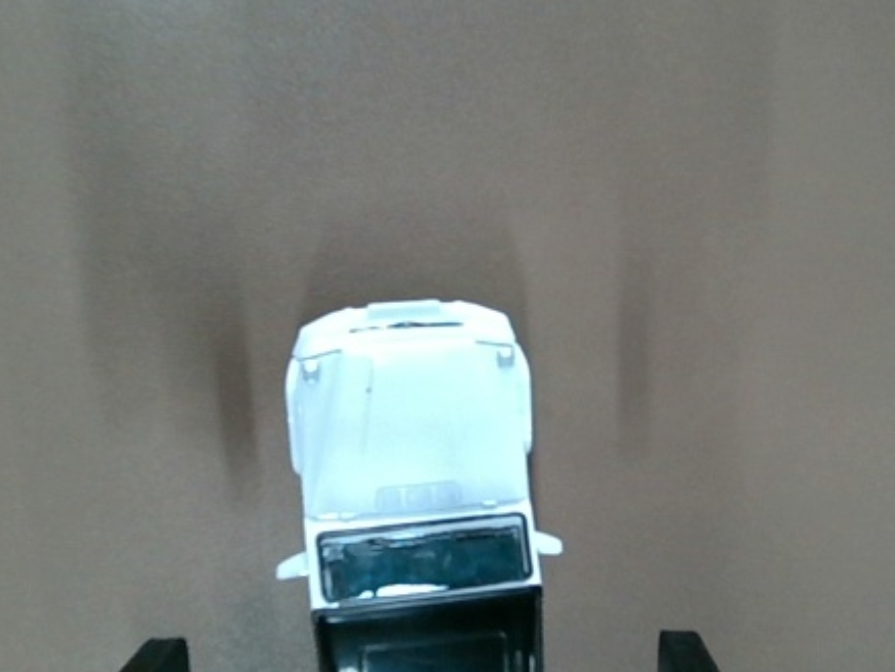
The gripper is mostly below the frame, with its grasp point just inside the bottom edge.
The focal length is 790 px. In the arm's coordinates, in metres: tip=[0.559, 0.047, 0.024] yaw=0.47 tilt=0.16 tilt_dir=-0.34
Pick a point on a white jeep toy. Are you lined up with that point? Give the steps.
White jeep toy: at (417, 525)
Going straight down, the gripper lands at: (428, 651)
Offset right in the image ≈ -0.001 m
Offset up in the image ≈ 0.029 m
Image right, in the arm's axes = (cos(yaw), sin(yaw)) = (cos(0.47), sin(0.47)) = (0.892, 0.453)
Image up, in the arm's axes = (-sin(yaw), cos(yaw)) = (-0.453, 0.892)
Move = offset right × image right + offset up × image up = -0.001 × (0.892, 0.453) + 0.029 × (-0.453, 0.892) = (-0.014, 0.025) m
New position = tip + move = (0.559, 0.047) + (-0.014, 0.025) = (0.545, 0.072) m
Distance to move = √((-0.014)² + 0.025²) = 0.029 m
Lined up (within 0.02 m)? 0.029 ≥ 0.02, so no
